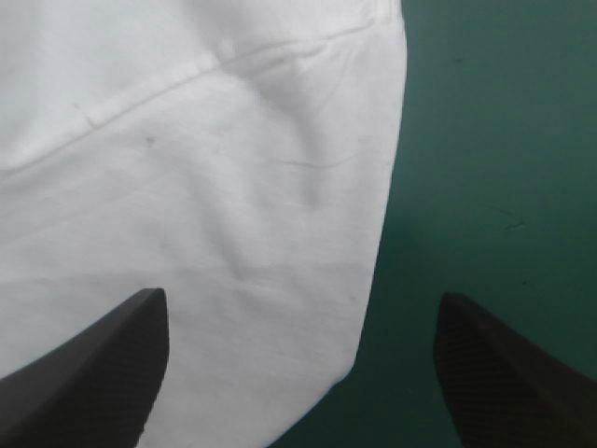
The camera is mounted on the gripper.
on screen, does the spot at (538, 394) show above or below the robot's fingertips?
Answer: Below
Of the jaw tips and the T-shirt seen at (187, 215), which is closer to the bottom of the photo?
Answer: The jaw tips
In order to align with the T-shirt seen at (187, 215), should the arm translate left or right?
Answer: Left
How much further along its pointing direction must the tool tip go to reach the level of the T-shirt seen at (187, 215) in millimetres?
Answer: 54 mm
